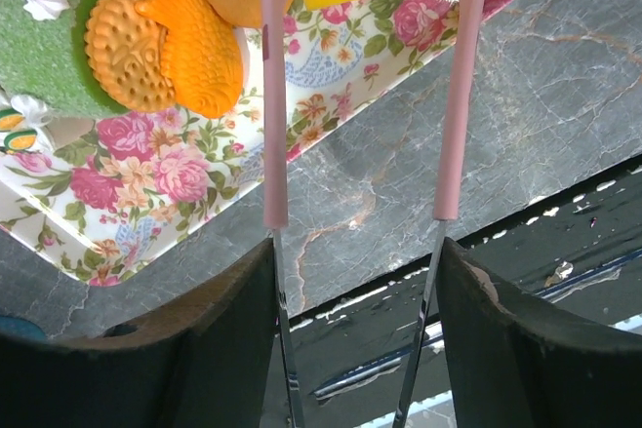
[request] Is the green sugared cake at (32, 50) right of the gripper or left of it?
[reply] Left, no doubt.
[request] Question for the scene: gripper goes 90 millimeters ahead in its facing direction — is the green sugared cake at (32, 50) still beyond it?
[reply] No.
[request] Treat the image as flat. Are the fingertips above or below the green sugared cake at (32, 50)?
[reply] In the image, the fingertips are below the green sugared cake at (32, 50).
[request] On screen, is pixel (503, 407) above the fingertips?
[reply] No.
